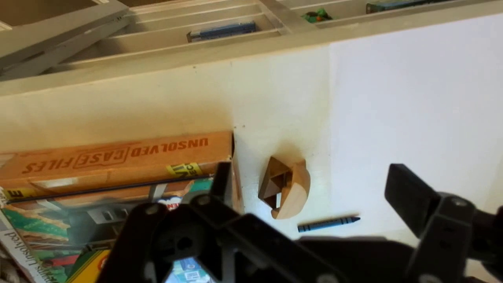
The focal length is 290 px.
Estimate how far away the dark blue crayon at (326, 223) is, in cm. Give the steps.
Physical span ~ 8.6 cm
Edges: (298, 229), (360, 217)
Apparent span = sqrt((360 - 298)**2 + (229 - 217)**2) = 63 px
Depth = focal length * physical span / apparent span = 290 * 8.6 / 63 = 39.6 cm
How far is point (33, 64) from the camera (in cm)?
57.5
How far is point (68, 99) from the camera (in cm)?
27.9
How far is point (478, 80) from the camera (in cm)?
30.4
